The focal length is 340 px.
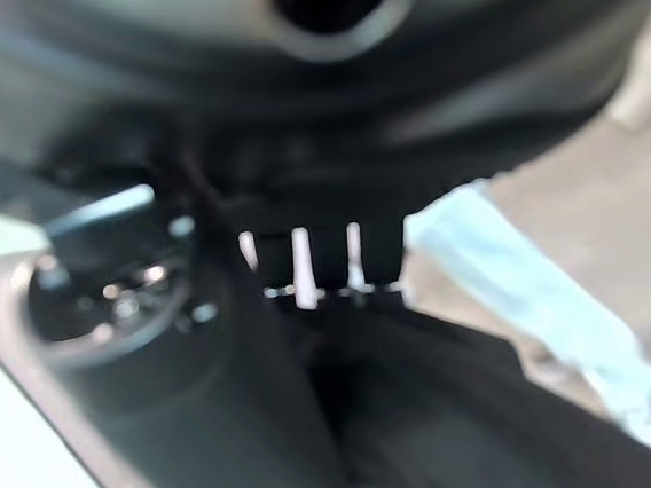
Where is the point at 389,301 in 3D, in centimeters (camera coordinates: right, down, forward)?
(2.4, 2.2, 13.2)

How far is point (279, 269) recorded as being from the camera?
14.1 centimetres

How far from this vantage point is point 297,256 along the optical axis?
140mm

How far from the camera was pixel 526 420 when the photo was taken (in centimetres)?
8.5

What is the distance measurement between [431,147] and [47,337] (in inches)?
3.04

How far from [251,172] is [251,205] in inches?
0.55

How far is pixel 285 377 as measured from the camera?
7.4 cm

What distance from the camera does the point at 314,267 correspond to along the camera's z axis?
139 mm

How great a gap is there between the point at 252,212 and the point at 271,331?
29 mm

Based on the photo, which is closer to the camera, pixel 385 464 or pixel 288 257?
pixel 385 464

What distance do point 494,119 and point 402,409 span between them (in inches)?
2.86

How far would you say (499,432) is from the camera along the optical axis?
0.083m

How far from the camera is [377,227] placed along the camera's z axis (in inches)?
5.25

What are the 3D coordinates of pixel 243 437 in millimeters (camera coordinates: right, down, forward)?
(-16, 38, 67)

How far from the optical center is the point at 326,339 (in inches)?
4.40

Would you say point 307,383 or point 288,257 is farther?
point 288,257

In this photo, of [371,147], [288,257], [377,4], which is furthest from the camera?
[288,257]

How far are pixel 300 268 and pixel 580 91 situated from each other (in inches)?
4.03

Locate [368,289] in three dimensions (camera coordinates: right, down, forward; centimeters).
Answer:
(1.7, 1.8, 14.0)

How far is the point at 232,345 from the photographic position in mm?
63

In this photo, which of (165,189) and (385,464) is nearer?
(165,189)

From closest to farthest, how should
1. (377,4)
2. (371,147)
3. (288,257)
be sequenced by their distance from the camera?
1. (377,4)
2. (371,147)
3. (288,257)
